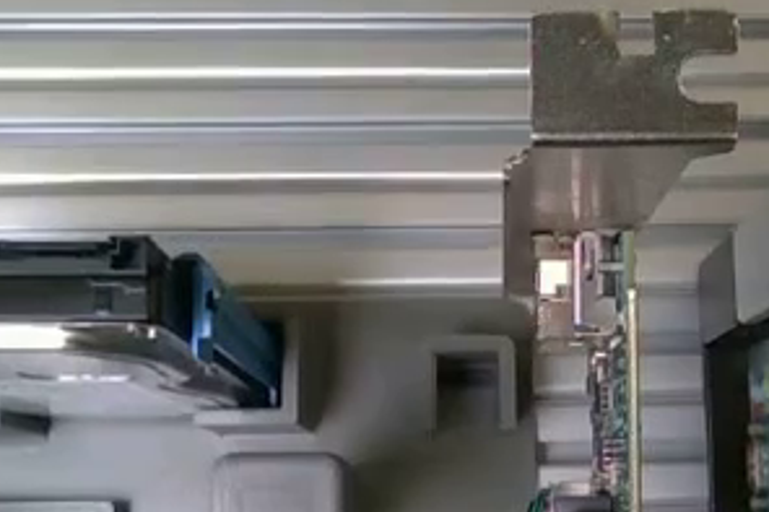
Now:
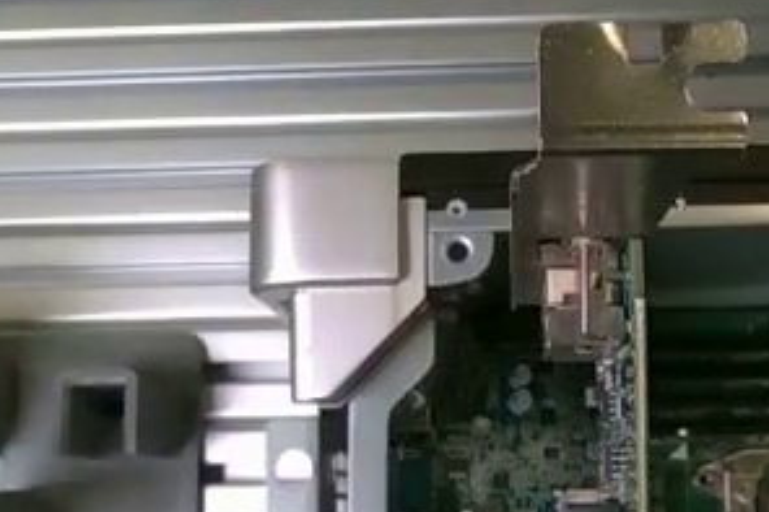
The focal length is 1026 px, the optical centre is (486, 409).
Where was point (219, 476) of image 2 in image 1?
[544, 456]
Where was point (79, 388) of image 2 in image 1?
[442, 356]
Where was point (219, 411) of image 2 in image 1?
[551, 385]
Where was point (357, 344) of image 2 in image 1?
out of view
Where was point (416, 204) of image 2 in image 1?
out of view
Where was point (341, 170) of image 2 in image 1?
out of view
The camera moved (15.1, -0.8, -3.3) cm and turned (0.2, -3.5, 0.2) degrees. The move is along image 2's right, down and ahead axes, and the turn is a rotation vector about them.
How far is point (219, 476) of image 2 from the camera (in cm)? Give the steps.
In image 1: (544, 456)
Lens distortion: small
Without the rotation = (544, 456) rotated by (-0.2, 3.5, -0.2) degrees = (607, 460)
Disparity in x = 607 - 219 = 388 px
Pixels from centre = 607 - 486 = 121 px
Depth = (focal length * move right - pixels from centre * move ahead) / disparity = (1026 * 15.1 - 121 * (-3.3)) / 388 = (15492.6 - (-399.3)) / 388 = 15891.9 / 388 = 41.0 cm
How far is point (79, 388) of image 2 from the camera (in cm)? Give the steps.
In image 1: (442, 356)
Lens distortion: small
Without the rotation = (442, 356) rotated by (-0.2, 3.5, -0.2) degrees = (505, 360)
Disparity in x = 505 - 79 = 426 px
Pixels from centre = 505 - 486 = 19 px
Depth = (focal length * move right - pixels from centre * move ahead) / disparity = (1026 * 15.1 - 19 * (-3.3)) / 426 = (15492.6 - (-62.7)) / 426 = 15555.3 / 426 = 36.5 cm
